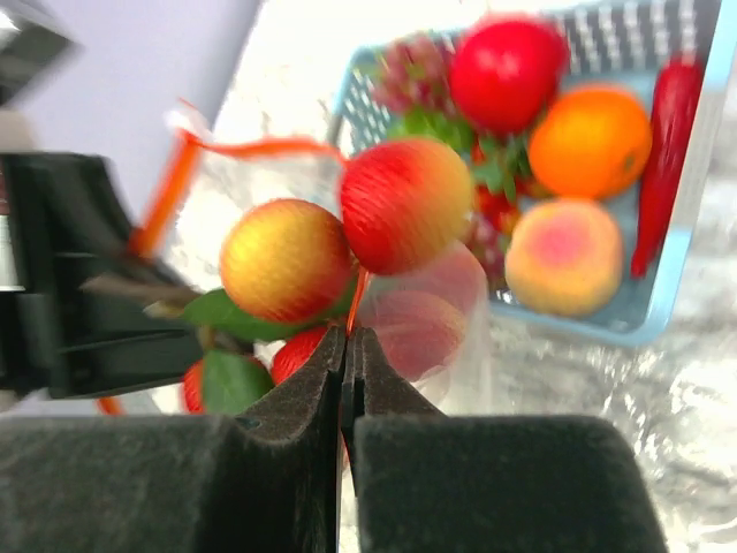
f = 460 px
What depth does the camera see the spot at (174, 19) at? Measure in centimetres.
64 cm
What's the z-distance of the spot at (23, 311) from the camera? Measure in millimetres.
175 mm
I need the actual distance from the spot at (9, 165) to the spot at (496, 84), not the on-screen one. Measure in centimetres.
26 cm
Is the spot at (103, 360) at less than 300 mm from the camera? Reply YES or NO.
YES
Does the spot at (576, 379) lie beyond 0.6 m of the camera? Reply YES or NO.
NO
